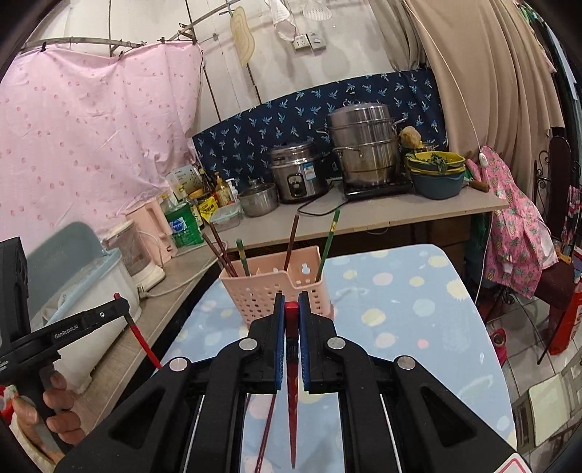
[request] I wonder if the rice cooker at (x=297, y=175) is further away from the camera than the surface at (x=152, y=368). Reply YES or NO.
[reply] YES
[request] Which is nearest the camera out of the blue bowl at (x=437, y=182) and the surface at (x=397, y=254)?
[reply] The surface at (x=397, y=254) is closer.
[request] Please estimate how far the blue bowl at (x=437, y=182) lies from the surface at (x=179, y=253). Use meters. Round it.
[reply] Estimated: 1.00 m.
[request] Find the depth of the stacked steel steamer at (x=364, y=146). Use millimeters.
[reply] Roughly 732 mm.
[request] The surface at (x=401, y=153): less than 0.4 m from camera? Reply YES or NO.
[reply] NO
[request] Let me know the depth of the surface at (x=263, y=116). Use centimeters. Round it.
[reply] 108 cm from the camera.
